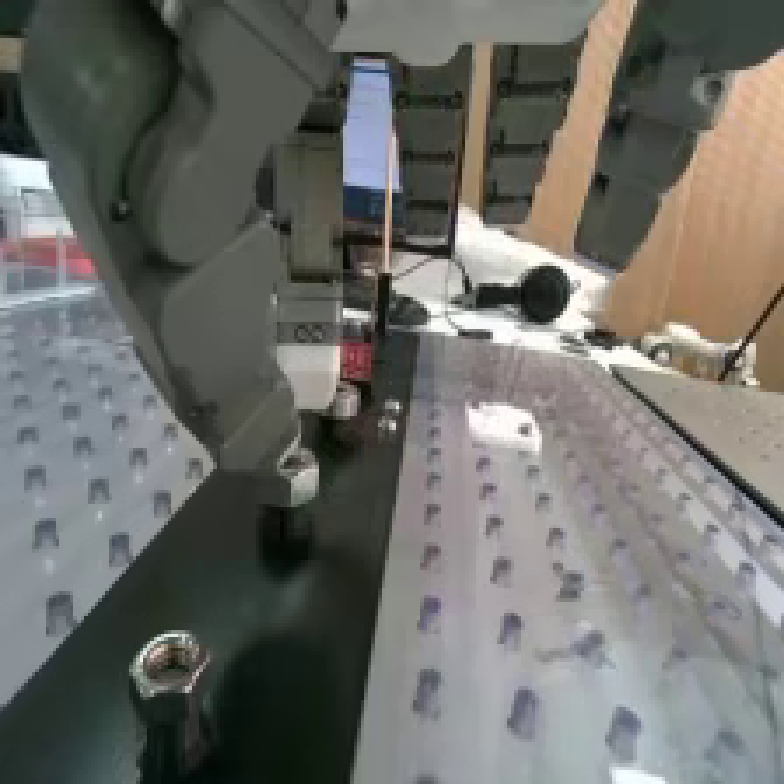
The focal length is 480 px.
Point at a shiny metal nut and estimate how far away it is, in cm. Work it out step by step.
Location: (166, 677)
Endpoints: (131, 677), (204, 677)
Apparent span = 204 - 131 = 73 px
Real span ≈ 1.2 cm
Depth = focal length · real span / apparent span = 480 · 1.2 / 73 = 7.9 cm
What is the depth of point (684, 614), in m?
0.153
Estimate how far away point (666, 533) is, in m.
0.195
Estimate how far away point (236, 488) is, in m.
0.168
